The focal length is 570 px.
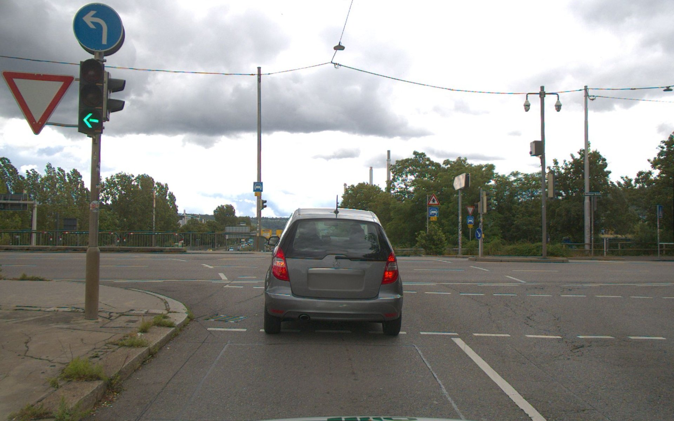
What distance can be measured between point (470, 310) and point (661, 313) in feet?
10.6

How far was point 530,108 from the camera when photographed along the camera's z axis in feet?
70.9

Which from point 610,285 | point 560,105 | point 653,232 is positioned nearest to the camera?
point 610,285

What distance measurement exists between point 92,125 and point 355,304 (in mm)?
3841

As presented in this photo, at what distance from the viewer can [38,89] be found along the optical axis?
679cm

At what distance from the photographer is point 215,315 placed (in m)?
8.42

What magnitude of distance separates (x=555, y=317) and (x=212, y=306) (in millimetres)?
5433

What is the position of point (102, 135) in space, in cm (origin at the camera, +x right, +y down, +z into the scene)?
(-298, -85, 704)

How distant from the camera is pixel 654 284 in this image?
13.7m

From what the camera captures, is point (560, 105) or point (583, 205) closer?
point (560, 105)

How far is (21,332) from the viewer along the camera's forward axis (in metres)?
6.46

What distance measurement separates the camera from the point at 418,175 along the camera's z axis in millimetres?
63955

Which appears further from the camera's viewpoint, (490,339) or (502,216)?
(502,216)

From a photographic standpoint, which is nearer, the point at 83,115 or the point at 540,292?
the point at 83,115

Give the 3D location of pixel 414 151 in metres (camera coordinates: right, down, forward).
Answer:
(8.64, -6.31, 67.83)

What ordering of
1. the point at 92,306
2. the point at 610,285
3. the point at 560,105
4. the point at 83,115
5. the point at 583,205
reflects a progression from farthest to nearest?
1. the point at 583,205
2. the point at 560,105
3. the point at 610,285
4. the point at 92,306
5. the point at 83,115

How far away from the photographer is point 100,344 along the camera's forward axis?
597 centimetres

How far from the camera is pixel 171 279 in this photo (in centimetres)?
1265

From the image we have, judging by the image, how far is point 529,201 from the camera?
46.6m

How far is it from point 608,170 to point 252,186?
25990mm

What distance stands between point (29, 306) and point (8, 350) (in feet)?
7.93

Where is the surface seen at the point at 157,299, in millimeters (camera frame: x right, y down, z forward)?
(-2899, 1382, 8892)

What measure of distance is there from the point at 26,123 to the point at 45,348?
2.57 meters
